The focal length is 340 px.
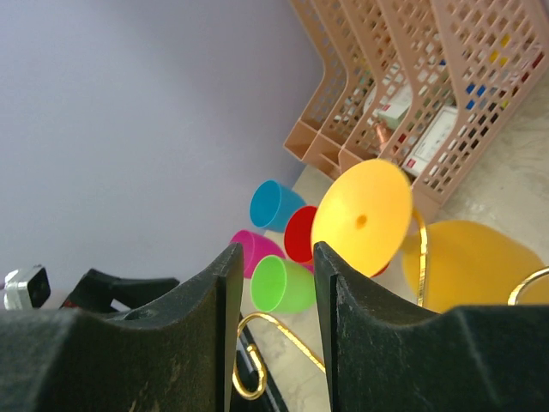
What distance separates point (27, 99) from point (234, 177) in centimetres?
39.0

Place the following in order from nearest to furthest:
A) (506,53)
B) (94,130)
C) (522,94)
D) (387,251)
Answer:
(387,251) < (506,53) < (522,94) < (94,130)

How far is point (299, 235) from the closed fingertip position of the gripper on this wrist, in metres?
0.360

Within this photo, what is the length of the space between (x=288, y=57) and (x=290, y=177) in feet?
0.892

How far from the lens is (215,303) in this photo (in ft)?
0.284

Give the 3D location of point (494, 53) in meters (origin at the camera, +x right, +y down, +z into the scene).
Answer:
(0.253, -0.185, 0.393)

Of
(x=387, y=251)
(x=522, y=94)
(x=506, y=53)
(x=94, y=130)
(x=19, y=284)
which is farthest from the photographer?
(x=94, y=130)

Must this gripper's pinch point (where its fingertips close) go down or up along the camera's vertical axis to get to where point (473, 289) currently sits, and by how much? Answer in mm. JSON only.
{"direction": "down", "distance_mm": 35}

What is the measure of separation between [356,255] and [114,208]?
61.1 centimetres

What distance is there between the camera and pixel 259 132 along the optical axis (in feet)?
2.389

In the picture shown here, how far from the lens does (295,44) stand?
2.180ft

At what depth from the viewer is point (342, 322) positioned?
0.080 m

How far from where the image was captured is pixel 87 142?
1.930ft

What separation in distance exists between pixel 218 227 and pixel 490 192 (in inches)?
22.11

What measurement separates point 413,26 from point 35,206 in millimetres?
676

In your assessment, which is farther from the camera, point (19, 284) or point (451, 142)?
point (451, 142)

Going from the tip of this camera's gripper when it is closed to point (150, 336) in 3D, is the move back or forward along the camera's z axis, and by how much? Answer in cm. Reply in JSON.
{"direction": "back", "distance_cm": 10.3}

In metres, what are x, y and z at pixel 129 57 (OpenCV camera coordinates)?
(-0.251, -0.253, 0.553)

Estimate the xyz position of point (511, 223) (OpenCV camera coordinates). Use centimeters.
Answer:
(29.6, 1.7, 42.5)

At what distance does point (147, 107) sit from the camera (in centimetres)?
60.4

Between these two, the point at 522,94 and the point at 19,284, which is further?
the point at 522,94

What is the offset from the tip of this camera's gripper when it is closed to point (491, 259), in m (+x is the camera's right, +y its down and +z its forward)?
(0.140, 0.017, 0.070)

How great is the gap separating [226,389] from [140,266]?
736mm

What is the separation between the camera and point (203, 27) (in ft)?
1.901

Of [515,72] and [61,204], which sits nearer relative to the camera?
[515,72]

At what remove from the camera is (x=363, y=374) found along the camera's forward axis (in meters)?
0.061

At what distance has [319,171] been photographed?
2.399 ft
